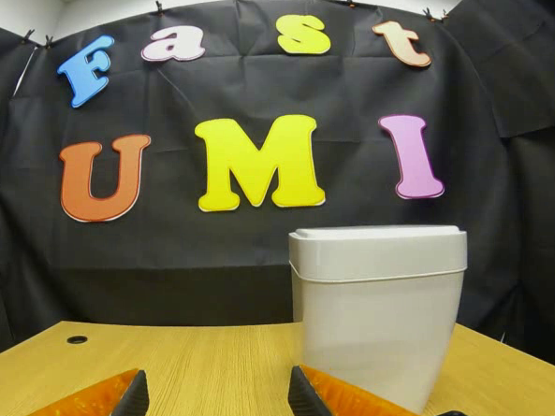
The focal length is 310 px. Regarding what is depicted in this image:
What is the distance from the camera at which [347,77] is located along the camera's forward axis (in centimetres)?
90.9

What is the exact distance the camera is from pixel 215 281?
2.392ft

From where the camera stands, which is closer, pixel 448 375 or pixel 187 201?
pixel 448 375

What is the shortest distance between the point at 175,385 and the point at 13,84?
4.022 feet

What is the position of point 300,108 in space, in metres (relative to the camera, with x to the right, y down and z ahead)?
(0.080, -0.343, 0.869)

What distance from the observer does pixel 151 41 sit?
2.748 feet

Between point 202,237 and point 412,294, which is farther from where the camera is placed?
point 202,237

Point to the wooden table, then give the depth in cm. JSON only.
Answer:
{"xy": [206, 411], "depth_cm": 31.7}

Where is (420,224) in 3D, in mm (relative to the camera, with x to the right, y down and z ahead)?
(418, 39, 802)

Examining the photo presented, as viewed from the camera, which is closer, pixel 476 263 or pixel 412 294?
pixel 412 294

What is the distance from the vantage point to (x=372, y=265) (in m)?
0.264

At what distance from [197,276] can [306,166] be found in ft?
1.470

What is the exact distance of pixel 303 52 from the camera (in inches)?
35.54

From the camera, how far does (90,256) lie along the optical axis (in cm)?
68.1

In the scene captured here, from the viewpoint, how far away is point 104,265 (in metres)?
0.684

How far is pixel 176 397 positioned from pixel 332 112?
904 mm

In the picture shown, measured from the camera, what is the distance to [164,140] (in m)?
0.785

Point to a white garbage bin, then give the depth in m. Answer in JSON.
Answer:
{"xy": [379, 308], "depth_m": 0.265}

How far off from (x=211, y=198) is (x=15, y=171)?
0.648 metres
